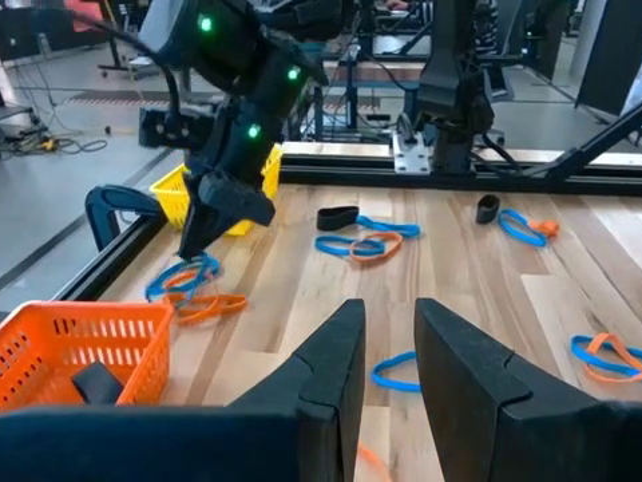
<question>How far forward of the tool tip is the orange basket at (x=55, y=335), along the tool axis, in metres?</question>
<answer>0.18 metres</answer>
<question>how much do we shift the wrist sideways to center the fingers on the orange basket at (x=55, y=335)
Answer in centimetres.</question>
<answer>23 centimetres left</answer>
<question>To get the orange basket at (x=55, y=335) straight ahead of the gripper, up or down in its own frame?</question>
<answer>down</answer>
